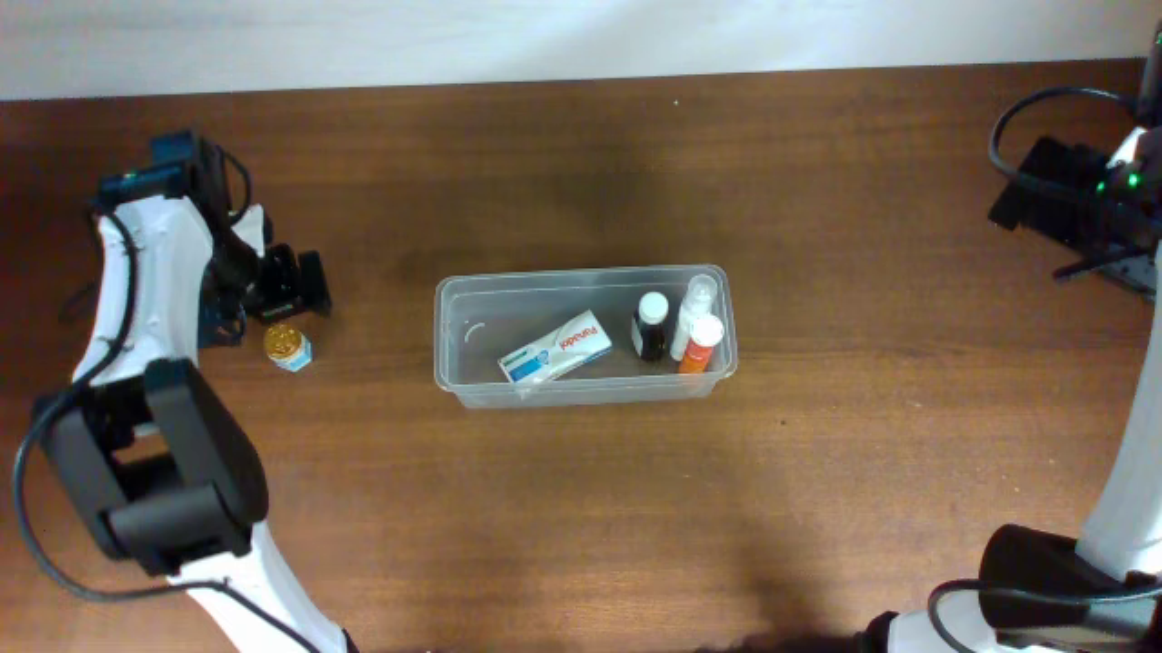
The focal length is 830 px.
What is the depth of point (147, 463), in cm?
52.9
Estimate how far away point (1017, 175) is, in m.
0.596
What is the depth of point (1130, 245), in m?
0.518
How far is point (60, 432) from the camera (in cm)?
47.9
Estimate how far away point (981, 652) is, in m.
0.547
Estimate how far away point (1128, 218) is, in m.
0.485
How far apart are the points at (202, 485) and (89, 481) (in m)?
0.062
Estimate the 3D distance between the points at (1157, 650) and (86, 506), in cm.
62.1
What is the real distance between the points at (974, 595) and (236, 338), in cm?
72.6
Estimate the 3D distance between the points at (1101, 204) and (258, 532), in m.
0.594
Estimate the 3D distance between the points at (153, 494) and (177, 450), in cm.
3.9
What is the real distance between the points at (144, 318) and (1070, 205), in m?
0.622
